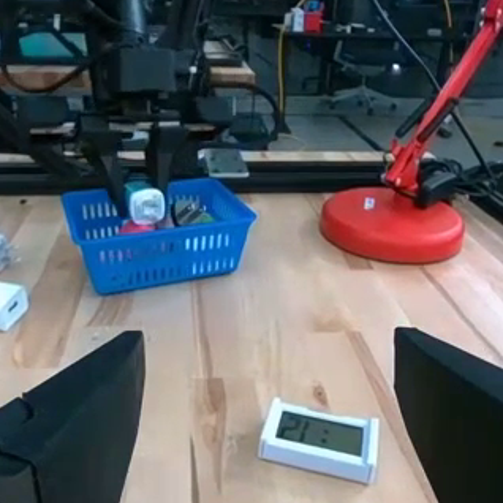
Q: Of the basket and the small digital clock, which has the smaller depth?
A: The small digital clock
Q: Please check if the small digital clock's width goes beyond 1.6 cm. Reply YES or NO.
A: YES
Q: Longest visible extent of the small digital clock (centimetres)?
A: ~6.1 cm
